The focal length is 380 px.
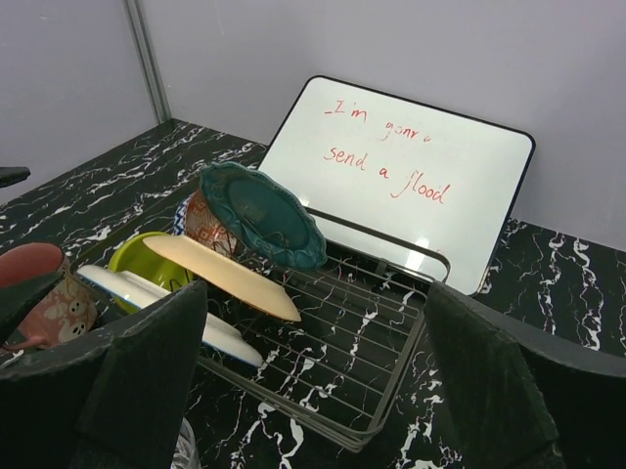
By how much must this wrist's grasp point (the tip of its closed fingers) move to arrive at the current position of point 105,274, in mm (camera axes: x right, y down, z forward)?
(-175, 10, 169)

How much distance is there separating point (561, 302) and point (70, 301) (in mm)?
679

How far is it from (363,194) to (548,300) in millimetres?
323

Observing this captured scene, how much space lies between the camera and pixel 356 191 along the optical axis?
634 mm

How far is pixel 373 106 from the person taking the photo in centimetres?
68.5

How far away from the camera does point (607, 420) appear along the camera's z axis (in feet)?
0.180

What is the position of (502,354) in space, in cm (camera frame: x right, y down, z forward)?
(4.2, 2.6, 8.5)

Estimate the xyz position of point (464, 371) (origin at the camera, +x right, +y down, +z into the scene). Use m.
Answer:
(0.042, 0.038, 0.108)

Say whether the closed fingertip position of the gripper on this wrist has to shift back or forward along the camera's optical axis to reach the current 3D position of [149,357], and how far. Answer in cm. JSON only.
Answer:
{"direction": "back", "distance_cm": 5.1}

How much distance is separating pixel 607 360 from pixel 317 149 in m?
0.630

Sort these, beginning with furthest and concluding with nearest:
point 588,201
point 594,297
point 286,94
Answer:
1. point 286,94
2. point 588,201
3. point 594,297

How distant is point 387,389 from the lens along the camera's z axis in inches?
18.10

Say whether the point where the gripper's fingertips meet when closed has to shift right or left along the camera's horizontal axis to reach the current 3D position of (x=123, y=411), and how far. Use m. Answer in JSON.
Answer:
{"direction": "left", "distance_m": 0.042}

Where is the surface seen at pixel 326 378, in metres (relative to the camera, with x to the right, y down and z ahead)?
(0.012, 0.173, 0.473)

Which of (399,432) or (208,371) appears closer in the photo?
(399,432)

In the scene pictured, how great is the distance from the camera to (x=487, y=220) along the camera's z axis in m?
0.581

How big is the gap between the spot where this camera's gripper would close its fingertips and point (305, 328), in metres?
0.393

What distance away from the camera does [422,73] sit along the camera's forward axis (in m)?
0.644

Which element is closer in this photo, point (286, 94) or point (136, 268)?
point (136, 268)

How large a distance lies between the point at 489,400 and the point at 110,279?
0.305 metres

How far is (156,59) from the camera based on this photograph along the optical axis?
2.997 feet

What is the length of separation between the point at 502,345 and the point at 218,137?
3.079 ft

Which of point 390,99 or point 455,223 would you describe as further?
point 390,99

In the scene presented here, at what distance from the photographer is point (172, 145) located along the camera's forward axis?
90.9cm

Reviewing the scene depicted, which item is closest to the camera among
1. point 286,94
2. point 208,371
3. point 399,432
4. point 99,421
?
point 99,421

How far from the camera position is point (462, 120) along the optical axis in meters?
0.643

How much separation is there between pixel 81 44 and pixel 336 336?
77.8 cm
